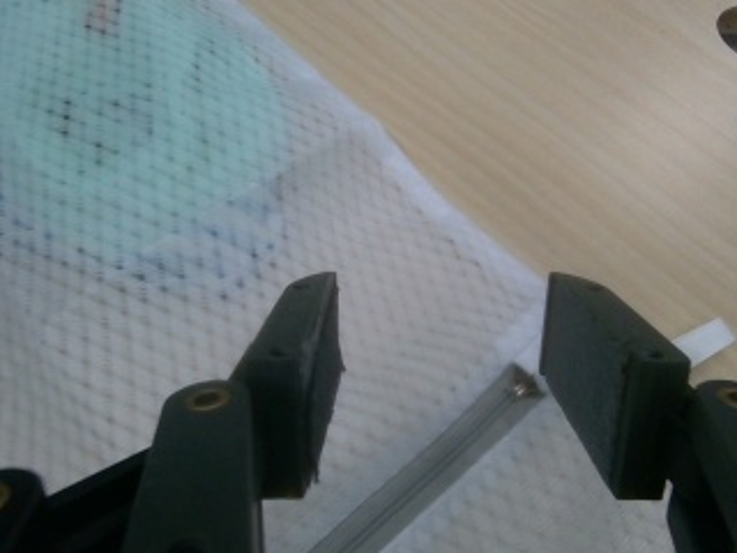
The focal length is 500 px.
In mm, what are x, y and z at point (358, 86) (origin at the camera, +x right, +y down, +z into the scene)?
(-5, -90, 238)

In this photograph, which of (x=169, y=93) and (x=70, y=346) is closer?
(x=70, y=346)

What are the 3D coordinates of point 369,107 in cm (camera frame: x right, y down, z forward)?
(0.1, -7.8, 23.2)

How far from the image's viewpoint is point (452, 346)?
0.577 feet

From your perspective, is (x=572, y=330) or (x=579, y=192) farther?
(x=579, y=192)

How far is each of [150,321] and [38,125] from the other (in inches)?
3.79

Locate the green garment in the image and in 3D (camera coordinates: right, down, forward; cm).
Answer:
(139,114), at (-9.1, -6.5, 20.4)

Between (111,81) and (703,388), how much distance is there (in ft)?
0.753

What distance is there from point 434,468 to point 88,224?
151mm

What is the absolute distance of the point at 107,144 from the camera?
7.84 inches

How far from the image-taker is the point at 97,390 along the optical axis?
0.560 ft

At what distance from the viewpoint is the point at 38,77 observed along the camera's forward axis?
8.45 inches

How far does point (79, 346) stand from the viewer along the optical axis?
0.177 meters

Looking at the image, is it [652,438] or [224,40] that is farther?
[224,40]

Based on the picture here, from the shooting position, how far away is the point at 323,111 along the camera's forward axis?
21.0cm

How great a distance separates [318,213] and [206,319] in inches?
2.28

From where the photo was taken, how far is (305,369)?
0.239 feet

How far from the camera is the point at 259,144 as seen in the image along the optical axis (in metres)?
0.202
